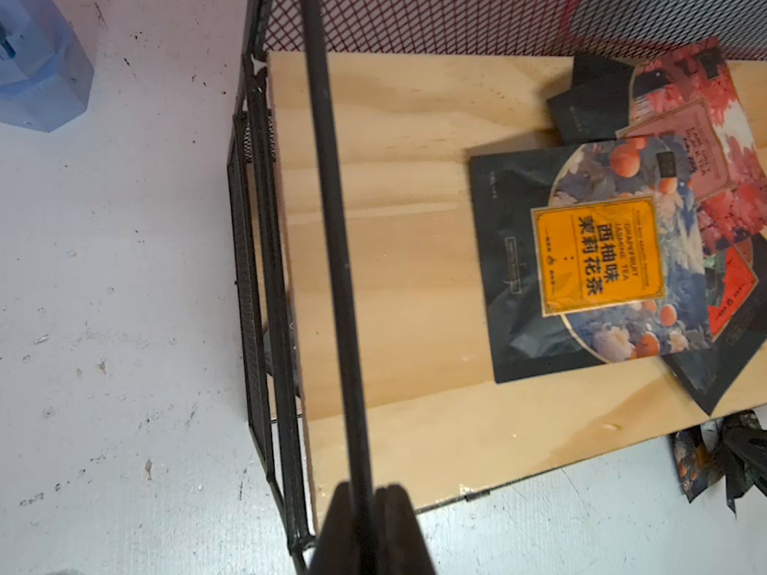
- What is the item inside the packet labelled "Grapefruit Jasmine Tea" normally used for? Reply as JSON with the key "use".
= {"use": "brewing a drink of tea"}
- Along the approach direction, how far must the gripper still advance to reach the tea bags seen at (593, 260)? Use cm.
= 10.4
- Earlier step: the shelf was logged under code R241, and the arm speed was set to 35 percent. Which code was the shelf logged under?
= Code R241
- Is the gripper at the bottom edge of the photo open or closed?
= The gripper looks closed, or very nearly so.
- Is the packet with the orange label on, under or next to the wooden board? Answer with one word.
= On
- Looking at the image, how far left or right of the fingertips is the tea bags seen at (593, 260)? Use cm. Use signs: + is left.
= -9.1
